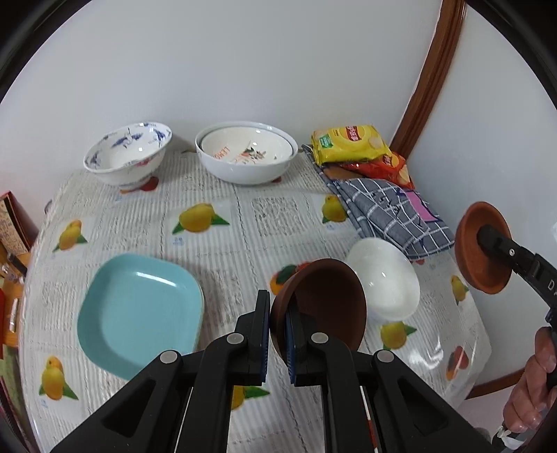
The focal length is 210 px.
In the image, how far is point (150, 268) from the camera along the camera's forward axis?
222 mm

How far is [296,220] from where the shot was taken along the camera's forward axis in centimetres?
35.6

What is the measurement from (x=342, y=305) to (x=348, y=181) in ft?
1.023

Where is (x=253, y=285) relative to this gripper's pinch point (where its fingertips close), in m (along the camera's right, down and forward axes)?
(-0.026, 0.019, 0.138)

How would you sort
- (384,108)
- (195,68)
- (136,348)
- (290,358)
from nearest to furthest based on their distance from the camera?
(290,358) < (136,348) < (195,68) < (384,108)

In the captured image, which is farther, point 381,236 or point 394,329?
point 381,236

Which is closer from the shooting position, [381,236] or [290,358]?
[290,358]

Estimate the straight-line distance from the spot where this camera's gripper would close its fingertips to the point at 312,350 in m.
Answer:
0.058

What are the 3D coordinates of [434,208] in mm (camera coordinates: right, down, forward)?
(501, -106, 529)

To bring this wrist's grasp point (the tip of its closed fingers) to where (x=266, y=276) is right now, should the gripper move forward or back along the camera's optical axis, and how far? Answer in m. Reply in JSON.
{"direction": "forward", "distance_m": 0.151}

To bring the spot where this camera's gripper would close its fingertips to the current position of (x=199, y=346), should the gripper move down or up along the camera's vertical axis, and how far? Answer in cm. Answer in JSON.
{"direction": "down", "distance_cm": 8.1}

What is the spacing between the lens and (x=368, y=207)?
1.108 ft

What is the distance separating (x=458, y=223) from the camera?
45.3 centimetres

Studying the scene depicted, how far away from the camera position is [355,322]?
13.0 centimetres

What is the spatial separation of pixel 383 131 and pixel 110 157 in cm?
75.0

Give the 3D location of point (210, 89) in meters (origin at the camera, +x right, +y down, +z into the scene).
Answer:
(-0.135, -0.322, 0.350)

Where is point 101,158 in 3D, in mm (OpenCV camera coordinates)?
(-342, -166, 293)

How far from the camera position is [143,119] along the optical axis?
343mm

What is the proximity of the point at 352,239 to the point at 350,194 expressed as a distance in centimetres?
8.3

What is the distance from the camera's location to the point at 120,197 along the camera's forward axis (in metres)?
0.311

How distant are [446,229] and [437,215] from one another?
0.053 meters

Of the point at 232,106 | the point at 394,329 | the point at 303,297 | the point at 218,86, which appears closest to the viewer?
the point at 303,297

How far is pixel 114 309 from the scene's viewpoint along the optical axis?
0.190 m

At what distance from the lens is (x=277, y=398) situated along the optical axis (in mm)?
189

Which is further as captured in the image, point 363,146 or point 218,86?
point 363,146

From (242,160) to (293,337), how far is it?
39.5 centimetres

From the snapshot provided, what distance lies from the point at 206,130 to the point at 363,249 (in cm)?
36.4
